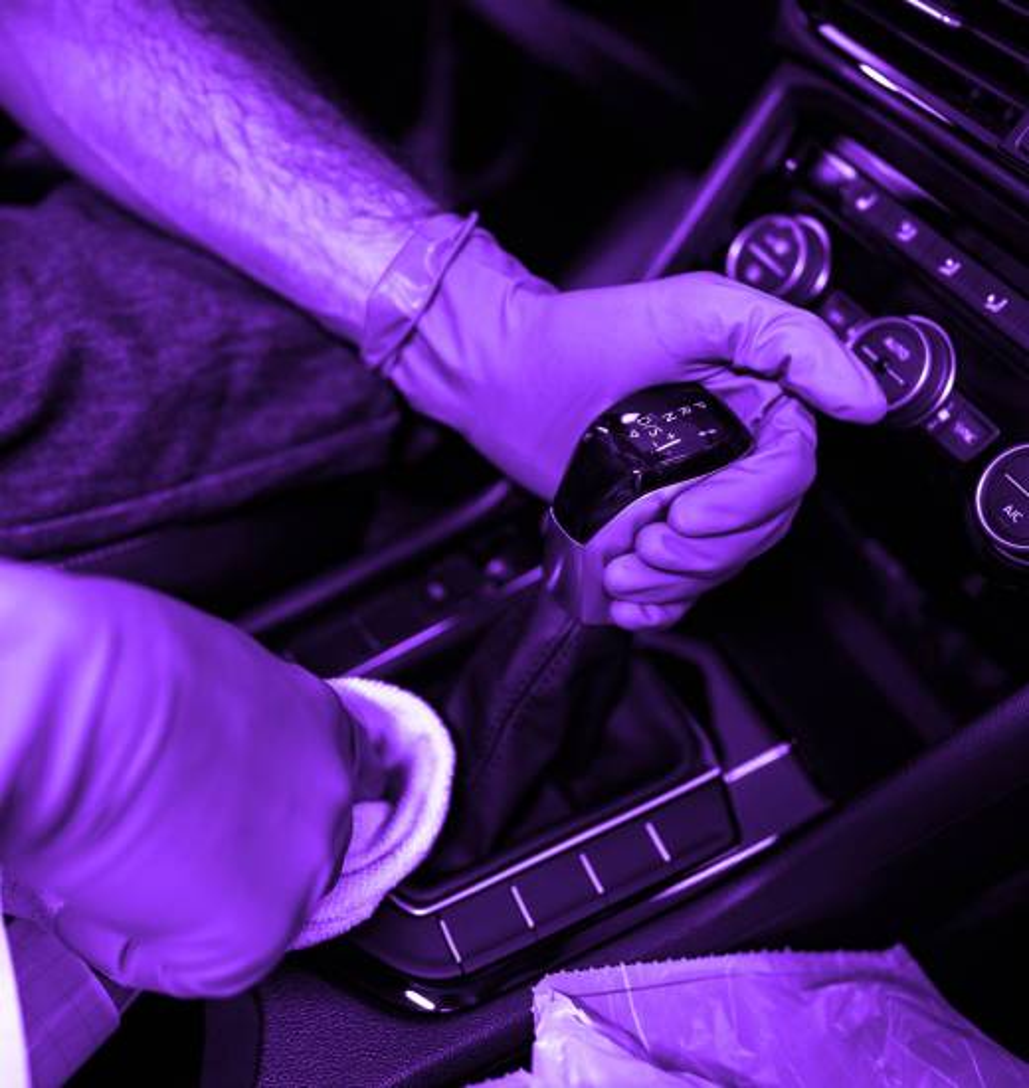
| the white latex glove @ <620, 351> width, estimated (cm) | 12 |
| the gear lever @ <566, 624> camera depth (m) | 0.48 |
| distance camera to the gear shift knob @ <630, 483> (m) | 0.44 |
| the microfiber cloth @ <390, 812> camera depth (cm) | 45 |
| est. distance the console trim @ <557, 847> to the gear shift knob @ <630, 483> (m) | 0.13 |
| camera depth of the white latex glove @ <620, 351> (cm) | 51 |
